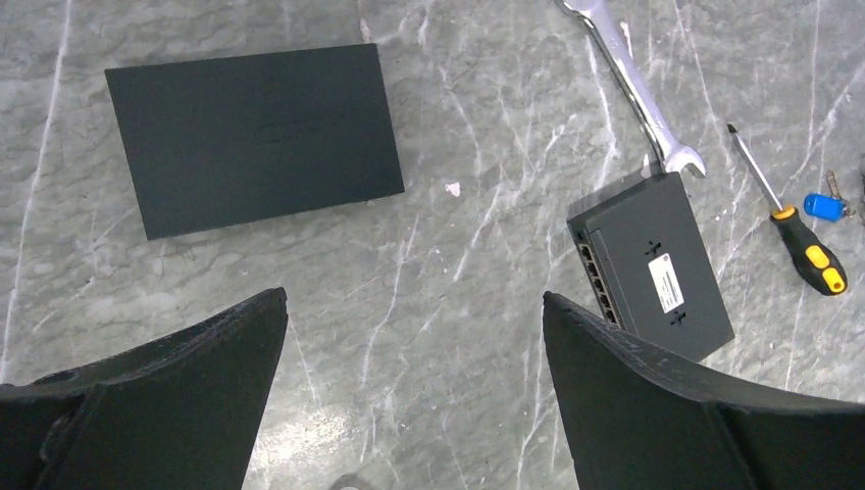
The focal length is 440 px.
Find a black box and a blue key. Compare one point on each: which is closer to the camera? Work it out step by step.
Black box: pixel (638, 240), depth: about 35.1 cm
Blue key: pixel (824, 206), depth: about 43.7 cm
Comparison: 35.1 < 43.7
Closer: black box
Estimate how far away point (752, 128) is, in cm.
41.3
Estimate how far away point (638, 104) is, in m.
0.370
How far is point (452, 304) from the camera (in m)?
0.337
